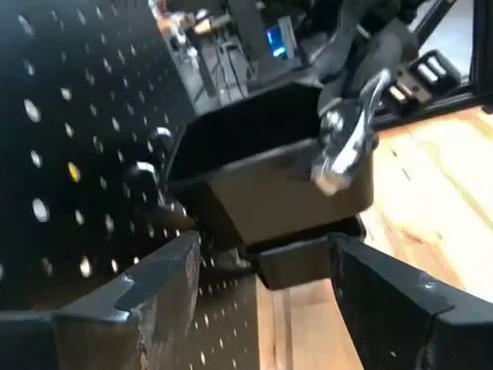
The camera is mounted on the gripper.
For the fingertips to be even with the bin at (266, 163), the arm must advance 5.7 centimetres.
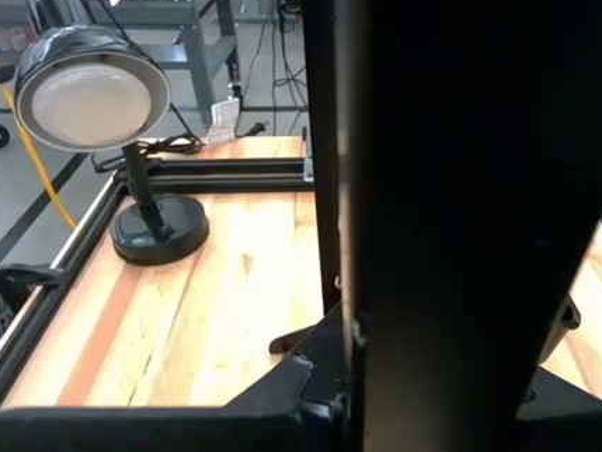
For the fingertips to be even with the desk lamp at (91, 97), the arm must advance 33.1 centimetres.
